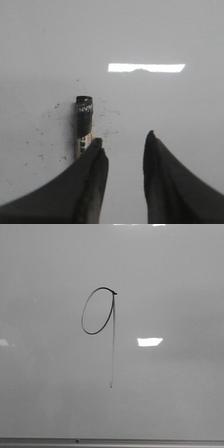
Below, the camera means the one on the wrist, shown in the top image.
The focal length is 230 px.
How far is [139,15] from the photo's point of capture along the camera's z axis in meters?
0.295

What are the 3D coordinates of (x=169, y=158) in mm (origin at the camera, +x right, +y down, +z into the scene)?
(24, 19, 95)

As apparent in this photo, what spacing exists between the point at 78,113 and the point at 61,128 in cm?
4.2

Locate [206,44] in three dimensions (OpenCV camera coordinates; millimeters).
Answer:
(132, -94, 310)

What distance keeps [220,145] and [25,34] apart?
1.015ft

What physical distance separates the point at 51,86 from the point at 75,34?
0.073m

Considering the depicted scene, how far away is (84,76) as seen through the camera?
0.303 meters

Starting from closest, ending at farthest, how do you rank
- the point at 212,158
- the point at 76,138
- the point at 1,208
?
the point at 1,208
the point at 76,138
the point at 212,158

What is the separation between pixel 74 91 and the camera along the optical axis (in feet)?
0.998

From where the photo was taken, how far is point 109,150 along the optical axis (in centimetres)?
32.1

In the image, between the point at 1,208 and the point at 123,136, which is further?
the point at 123,136

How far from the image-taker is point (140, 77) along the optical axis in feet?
1.015

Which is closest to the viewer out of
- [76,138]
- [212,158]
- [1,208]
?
[1,208]

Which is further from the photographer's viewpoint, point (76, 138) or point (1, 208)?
point (76, 138)

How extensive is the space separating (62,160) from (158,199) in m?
0.247

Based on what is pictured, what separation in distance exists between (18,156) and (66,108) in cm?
8.8

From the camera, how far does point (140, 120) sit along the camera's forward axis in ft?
1.045

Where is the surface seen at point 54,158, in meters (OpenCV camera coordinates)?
(-0.077, 0.062, 0.315)

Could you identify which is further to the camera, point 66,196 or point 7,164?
point 7,164

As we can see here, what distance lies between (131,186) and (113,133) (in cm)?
8.3

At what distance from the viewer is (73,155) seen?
0.317m

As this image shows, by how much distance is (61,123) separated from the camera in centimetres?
30.9
